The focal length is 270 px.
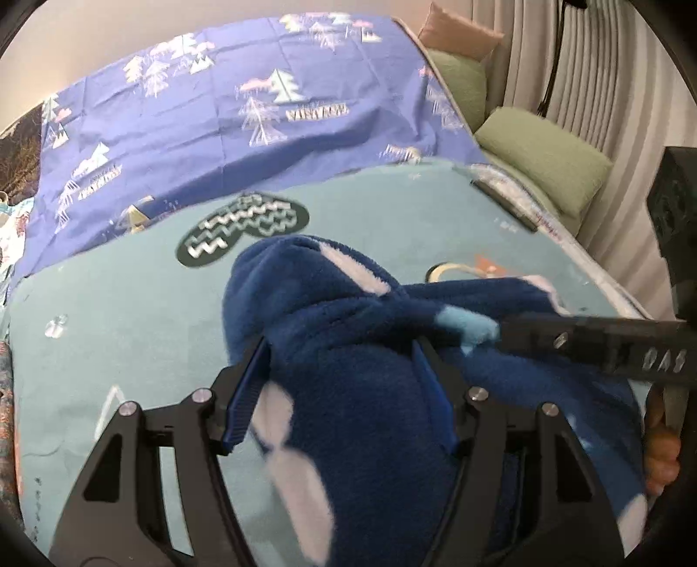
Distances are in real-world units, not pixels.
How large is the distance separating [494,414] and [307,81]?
0.82m

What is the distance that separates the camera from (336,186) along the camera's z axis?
342 millimetres

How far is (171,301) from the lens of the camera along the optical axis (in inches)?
7.62

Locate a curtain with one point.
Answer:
(588, 66)

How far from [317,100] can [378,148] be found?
8.70 inches

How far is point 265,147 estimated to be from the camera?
0.50m

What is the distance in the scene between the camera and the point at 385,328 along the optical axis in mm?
115

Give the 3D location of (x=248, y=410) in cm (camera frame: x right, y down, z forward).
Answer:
(-3.1, 4.5, 8.0)

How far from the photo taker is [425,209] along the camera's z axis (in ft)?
1.03

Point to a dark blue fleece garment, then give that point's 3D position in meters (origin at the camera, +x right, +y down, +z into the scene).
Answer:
(349, 314), at (0.004, 0.016, 0.114)

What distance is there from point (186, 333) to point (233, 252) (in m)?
0.09

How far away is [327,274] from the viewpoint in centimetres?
12.5

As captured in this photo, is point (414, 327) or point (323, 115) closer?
point (414, 327)

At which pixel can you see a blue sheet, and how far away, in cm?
(218, 109), 52.4 cm

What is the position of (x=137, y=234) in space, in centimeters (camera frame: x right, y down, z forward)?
(-25.8, -5.5, 27.1)

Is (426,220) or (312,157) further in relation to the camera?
(312,157)

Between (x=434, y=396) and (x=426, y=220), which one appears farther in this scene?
(x=426, y=220)

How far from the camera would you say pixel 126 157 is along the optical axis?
46.3 centimetres

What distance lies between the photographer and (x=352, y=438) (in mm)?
82

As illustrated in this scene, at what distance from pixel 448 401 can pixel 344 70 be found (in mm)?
888

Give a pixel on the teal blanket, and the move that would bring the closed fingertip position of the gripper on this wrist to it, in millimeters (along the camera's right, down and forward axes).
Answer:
[131,305], offset (-186, -9, 57)
